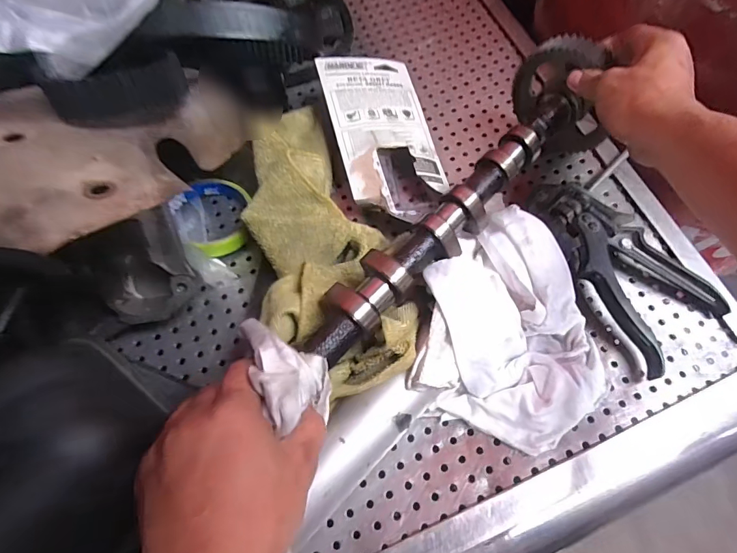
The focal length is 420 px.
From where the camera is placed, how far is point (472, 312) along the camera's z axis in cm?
31.9

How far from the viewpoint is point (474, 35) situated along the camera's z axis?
0.546 metres

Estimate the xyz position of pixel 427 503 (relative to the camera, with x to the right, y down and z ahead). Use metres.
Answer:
(0.048, 0.180, 0.334)

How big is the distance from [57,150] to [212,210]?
0.189 m

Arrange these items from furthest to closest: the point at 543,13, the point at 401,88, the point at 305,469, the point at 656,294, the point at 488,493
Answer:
the point at 543,13, the point at 401,88, the point at 656,294, the point at 488,493, the point at 305,469

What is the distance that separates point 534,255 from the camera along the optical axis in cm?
34.3

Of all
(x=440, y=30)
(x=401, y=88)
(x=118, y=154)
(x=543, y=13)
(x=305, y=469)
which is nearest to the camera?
(x=305, y=469)

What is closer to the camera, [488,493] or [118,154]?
[118,154]

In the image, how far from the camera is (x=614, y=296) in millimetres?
367

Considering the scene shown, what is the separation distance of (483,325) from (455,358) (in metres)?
0.034

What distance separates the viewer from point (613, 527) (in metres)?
0.845

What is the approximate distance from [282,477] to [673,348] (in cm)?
36.1

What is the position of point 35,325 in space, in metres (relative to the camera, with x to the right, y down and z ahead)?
(-0.180, 0.027, 0.251)

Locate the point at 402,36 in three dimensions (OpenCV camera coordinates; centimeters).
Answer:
(4.8, -31.9, 56.1)

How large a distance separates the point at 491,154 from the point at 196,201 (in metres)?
0.310

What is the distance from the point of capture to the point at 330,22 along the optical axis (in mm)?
541

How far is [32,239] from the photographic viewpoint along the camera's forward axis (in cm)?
24.3

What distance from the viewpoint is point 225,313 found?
428mm

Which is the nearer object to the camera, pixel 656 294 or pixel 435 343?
pixel 435 343

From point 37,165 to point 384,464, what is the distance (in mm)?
319

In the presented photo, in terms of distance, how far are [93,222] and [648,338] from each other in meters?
0.421

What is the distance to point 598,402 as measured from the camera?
0.348m

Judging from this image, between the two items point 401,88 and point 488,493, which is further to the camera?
point 401,88
